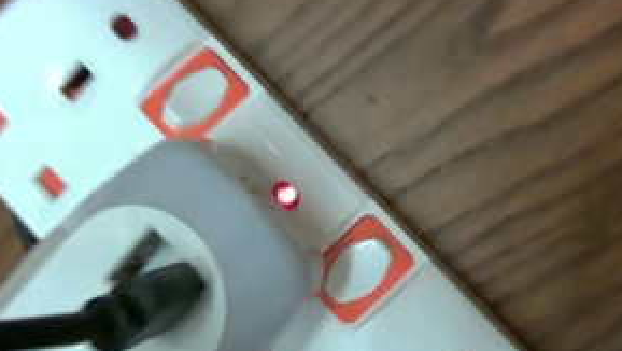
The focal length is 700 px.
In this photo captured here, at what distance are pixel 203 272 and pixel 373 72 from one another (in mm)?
77

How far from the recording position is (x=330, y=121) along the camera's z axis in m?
0.180

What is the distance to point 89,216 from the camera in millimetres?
130

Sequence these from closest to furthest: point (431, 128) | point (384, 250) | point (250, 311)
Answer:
point (250, 311)
point (384, 250)
point (431, 128)

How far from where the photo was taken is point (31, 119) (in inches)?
6.62

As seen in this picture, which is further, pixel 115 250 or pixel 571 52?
pixel 571 52

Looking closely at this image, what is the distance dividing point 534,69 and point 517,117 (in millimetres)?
12

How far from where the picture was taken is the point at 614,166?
167 mm

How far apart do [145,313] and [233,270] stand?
0.022 meters

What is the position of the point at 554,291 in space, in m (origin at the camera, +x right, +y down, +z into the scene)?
(0.059, 0.028, 0.169)

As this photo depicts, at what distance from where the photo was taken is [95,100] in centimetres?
16.4

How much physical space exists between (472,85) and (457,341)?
6.3 centimetres

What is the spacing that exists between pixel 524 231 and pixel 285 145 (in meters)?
0.062

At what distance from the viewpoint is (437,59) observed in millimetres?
175

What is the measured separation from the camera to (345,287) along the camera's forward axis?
153 mm

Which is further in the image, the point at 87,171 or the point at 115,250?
the point at 87,171

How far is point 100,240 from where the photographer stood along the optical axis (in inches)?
5.06

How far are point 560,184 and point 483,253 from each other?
0.96 inches

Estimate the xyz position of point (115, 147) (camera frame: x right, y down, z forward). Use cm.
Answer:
(-4.6, -0.6, 16.3)

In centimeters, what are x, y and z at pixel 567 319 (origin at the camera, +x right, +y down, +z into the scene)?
(6.2, 3.5, 16.8)

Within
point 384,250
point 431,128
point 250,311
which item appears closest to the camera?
point 250,311

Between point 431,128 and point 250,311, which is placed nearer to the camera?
point 250,311

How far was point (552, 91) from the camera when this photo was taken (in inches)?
6.68
